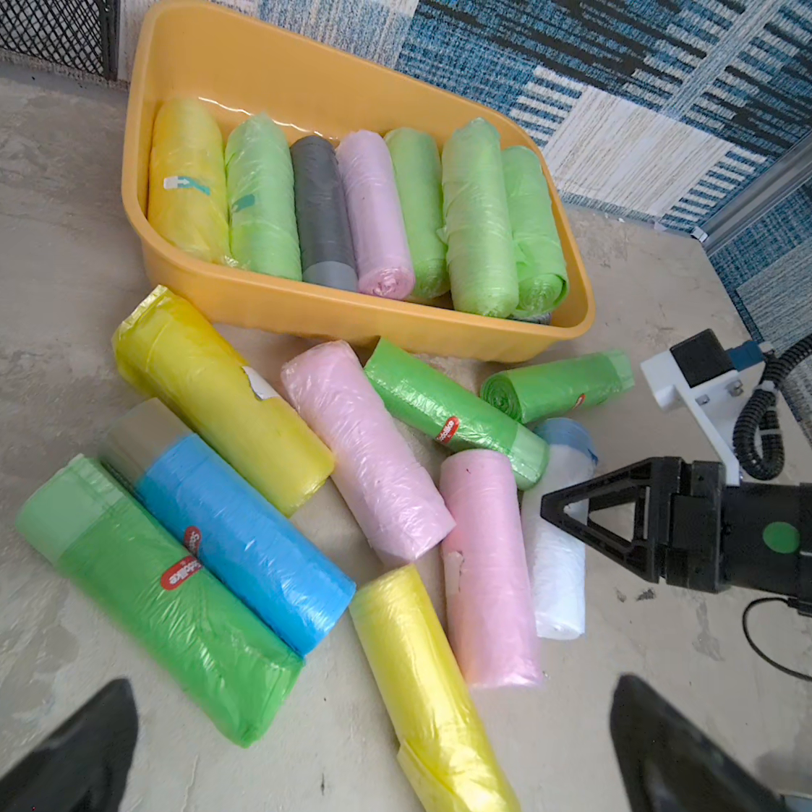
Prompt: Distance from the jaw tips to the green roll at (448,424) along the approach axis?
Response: Around 23.4 centimetres.

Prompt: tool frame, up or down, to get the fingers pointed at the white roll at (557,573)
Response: Down.

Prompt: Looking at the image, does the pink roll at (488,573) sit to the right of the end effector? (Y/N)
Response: Y.

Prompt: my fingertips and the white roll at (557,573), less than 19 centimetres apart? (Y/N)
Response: N.

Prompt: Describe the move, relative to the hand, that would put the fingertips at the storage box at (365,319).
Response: Left: 0.8 centimetres, up: 0.1 centimetres, forward: 24.7 centimetres.

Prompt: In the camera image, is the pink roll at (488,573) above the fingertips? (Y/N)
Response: Y.

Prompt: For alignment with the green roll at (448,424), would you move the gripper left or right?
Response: Right.

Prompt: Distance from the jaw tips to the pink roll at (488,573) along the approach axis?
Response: Around 15.8 centimetres.

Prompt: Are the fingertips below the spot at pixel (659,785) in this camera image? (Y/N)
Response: N.

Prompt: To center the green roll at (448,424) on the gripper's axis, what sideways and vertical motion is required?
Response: Right: 4.9 centimetres, down: 6.5 centimetres.

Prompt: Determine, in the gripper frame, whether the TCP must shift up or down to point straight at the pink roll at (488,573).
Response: Down.

